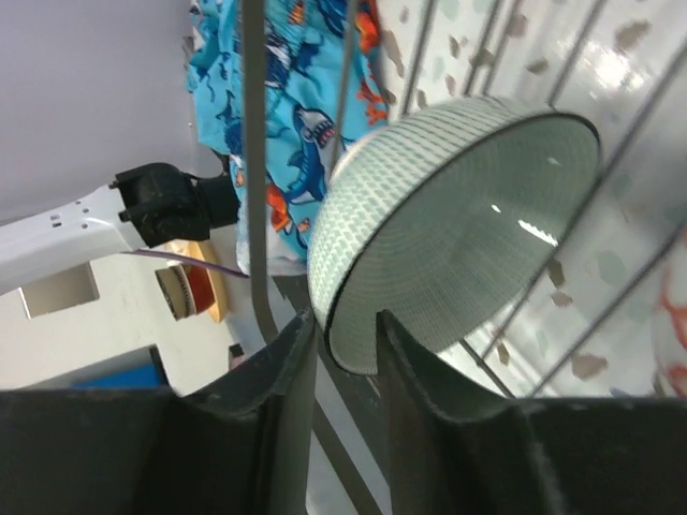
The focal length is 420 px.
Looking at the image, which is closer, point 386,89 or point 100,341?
point 386,89

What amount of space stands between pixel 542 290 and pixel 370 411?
26.4 cm

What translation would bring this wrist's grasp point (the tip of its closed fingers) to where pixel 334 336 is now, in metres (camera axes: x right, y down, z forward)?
(-0.005, 0.007, -0.003)

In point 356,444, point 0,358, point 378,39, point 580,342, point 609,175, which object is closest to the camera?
point 609,175

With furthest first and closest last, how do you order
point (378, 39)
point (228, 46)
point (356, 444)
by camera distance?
point (356, 444), point (228, 46), point (378, 39)

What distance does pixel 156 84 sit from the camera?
667 millimetres

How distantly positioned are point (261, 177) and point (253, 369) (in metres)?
0.115

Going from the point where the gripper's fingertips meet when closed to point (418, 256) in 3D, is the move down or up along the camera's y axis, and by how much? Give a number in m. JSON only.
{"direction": "up", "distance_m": 0.021}

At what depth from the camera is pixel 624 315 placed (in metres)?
0.176

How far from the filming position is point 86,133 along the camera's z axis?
672 mm

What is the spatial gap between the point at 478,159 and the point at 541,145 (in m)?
0.021

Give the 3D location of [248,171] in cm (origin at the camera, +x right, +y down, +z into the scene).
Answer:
(-4.4, -4.0, 18.1)

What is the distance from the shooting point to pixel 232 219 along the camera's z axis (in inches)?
20.02

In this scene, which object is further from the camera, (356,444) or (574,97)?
(356,444)

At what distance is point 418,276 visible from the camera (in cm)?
17.4

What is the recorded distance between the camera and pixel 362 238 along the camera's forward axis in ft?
0.362

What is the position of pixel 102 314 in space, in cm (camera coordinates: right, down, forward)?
(-128.4, 26.2, 215.4)

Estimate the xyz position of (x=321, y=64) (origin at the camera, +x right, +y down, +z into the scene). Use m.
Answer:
(-0.019, -0.123, 0.260)

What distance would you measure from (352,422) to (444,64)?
1.246 ft

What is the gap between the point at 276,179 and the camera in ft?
0.970

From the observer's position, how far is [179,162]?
801 mm

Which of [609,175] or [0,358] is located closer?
[609,175]

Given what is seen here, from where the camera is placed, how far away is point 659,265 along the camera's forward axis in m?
0.159

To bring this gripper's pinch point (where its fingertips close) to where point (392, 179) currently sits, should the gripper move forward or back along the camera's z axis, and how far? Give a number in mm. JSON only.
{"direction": "back", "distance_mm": 38}

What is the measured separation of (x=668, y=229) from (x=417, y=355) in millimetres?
121

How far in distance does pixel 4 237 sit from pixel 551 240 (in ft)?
1.600

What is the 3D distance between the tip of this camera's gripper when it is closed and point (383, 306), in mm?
23
